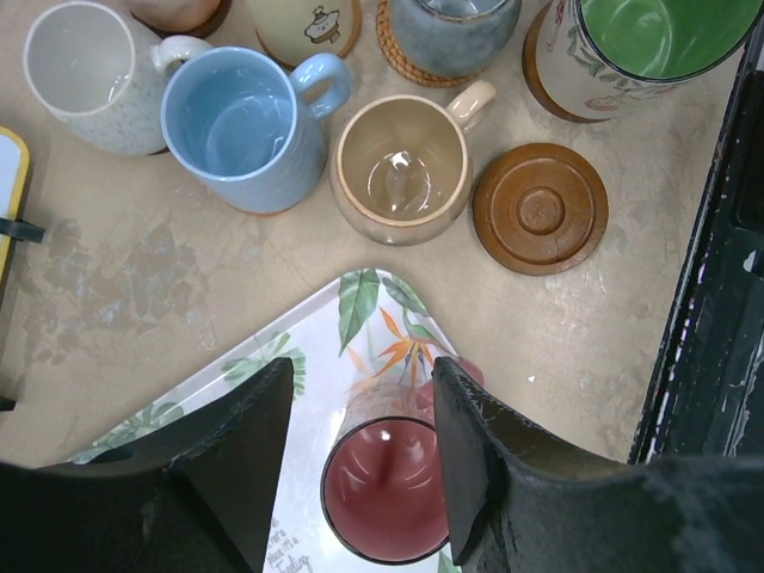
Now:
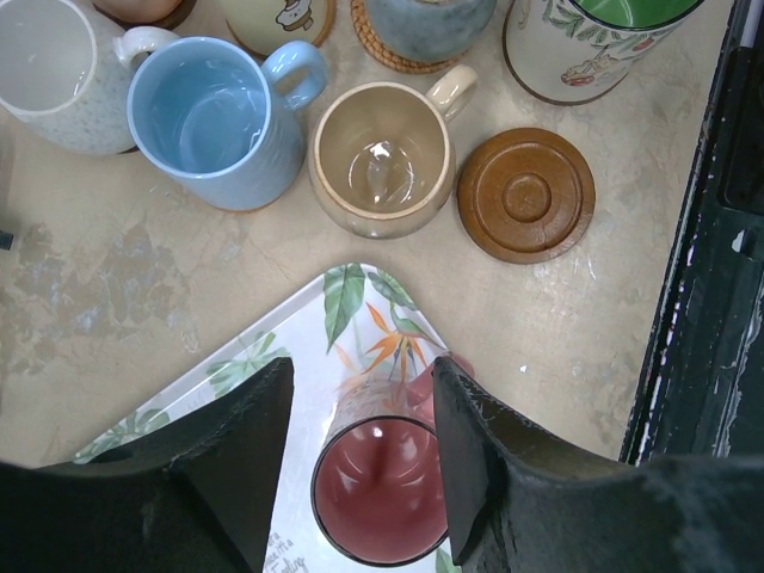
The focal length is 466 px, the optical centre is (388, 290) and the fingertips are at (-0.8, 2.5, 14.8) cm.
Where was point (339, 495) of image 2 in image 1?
[346, 494]
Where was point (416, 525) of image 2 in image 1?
[422, 525]
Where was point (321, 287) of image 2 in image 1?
[336, 290]
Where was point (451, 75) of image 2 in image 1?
[471, 90]
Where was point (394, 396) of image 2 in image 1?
[404, 400]
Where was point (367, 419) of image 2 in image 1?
[376, 419]
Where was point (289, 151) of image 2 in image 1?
[311, 157]
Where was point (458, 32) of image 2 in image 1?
[479, 49]
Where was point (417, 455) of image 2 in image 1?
[424, 458]
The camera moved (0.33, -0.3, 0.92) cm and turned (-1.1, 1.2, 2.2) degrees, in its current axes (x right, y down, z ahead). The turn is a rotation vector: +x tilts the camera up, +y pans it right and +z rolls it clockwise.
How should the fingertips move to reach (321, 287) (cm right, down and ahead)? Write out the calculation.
In image 1: (336, 290)
Lens distortion: small
Without the rotation = (336, 290) rotated by (1.1, -1.2, -2.2) degrees = (326, 283)
Shift in x = 326 − 321 = 5 px, too small to triangulate
Depth by eye ≈ 37.3 cm
Right of the camera = (x − centre x) × depth ÷ focal length = (321 − 388) × 37.3 ÷ 466 = -5.4 cm
Down from the camera = (y − centre y) × depth ÷ focal length = (287 − 290) × 37.3 ÷ 466 = -0.2 cm
Offset = (right, down, depth) − fingertips = (-5.4, -0.2, 37.3) − (-0.8, 2.5, 14.8) = (-4.6, -2.7, 22.5) cm
If I closed now, would that point be between the fingertips? no
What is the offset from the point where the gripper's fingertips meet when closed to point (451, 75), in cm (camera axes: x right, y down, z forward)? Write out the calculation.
In image 1: (471, 90)
Lens distortion: small
Without the rotation = (471, 90) rotated by (1.1, -1.2, -2.2) degrees = (454, 77)
Shift in x = 454 − 451 = 3 px, too small to triangulate
Depth by eye ≈ 29.8 cm
Right of the camera = (x − centre x) × depth ÷ focal length = (451 − 388) × 29.8 ÷ 466 = 4.0 cm
Down from the camera = (y − centre y) × depth ÷ focal length = (75 − 290) × 29.8 ÷ 466 = -13.7 cm
Offset = (right, down, depth) − fingertips = (4.0, -13.7, 29.8) − (-0.8, 2.5, 14.8) = (4.8, -16.2, 15.0) cm
If I closed now, would that point be between the fingertips? no
